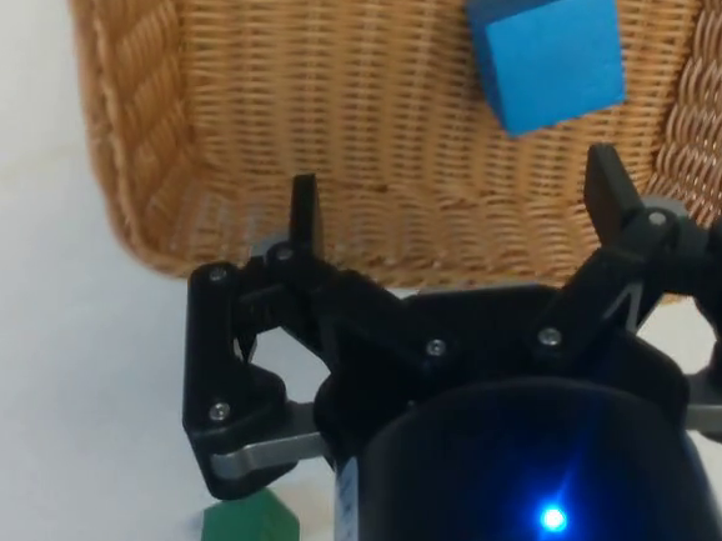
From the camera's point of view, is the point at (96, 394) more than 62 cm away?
No.
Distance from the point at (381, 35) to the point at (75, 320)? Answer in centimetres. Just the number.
24.0
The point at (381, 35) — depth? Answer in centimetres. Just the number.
35.1
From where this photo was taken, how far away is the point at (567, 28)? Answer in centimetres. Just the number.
29.6
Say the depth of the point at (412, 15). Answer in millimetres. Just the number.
347
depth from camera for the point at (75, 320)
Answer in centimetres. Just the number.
44.3
